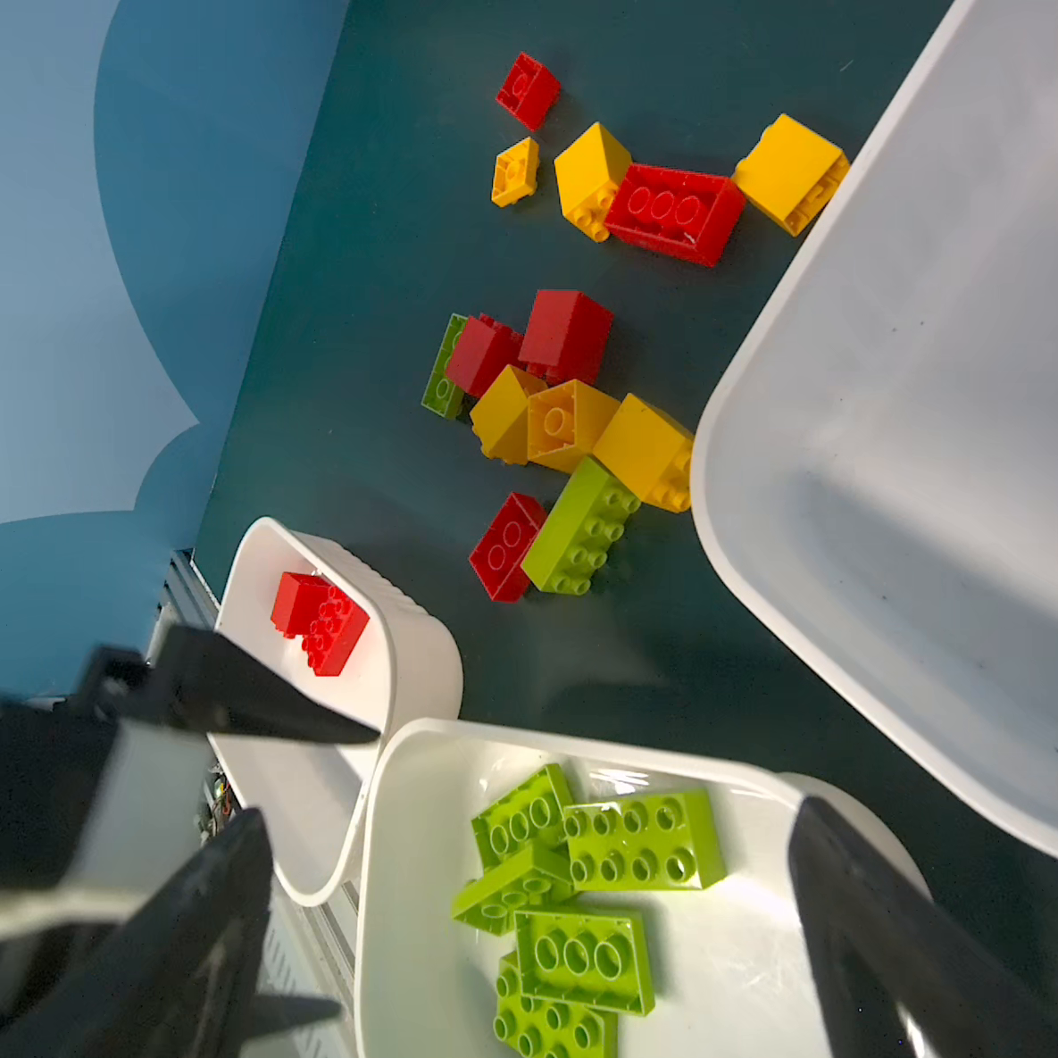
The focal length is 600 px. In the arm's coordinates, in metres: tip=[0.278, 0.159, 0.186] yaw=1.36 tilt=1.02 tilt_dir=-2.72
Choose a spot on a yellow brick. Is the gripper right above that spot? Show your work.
Yellow brick: at (640, 452)
Going straight down, the gripper lands at: (845, 750)
Error right in the picture ≈ -0.058 m
Error up in the picture ≈ 0.113 m
Picture right, in the arm's axes = (cos(yaw), sin(yaw)) = (cos(1.36), sin(1.36)) = (0.209, 0.978)
Picture up, in the arm's axes = (-sin(yaw), cos(yaw)) = (-0.978, 0.209)
Move = error right · picture right + error up · picture up = -0.058 · (0.209, 0.978) + 0.113 · (-0.978, 0.209) = (-0.123, -0.033) m
Target = tip + move = (0.278, 0.159) + (-0.123, -0.033) = (0.155, 0.126) m
Length of the move = √((-0.123)² + (-0.033)²) = 0.127 m
Lined up (within 0.02 m)? 0.127 ≥ 0.02, so no
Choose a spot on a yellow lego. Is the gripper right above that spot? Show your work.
Yellow lego: at (789, 176)
Going straight down, the gripper lands at: (845, 750)
Error right in the picture ≈ 0.015 m (measured parallel to the ground, though from here the point appears left of the landing spot)
Error up in the picture ≈ 0.215 m
Picture right, in the arm's axes = (cos(yaw), sin(yaw)) = (cos(1.36), sin(1.36)) = (0.209, 0.978)
Picture up, in the arm's axes = (-sin(yaw), cos(yaw)) = (-0.978, 0.209)
Move = error right · picture right + error up · picture up = 0.015 · (0.209, 0.978) + 0.215 · (-0.978, 0.209) = (-0.207, 0.060) m
Target = tip + move = (0.278, 0.159) + (-0.207, 0.060) = (0.071, 0.219) m
Length of the move = √((-0.207)² + 0.060²) = 0.216 m
Lined up (within 0.02 m)? 0.216 ≥ 0.02, so no
